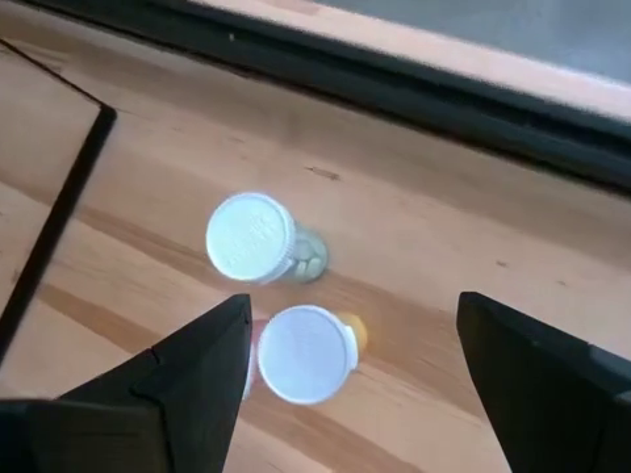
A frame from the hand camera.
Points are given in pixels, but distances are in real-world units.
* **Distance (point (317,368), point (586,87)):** 15 cm
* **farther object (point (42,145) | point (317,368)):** Point (42,145)
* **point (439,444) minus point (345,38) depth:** -3 cm
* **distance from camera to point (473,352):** 10 cm
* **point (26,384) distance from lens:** 20 cm
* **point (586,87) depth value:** 16 cm
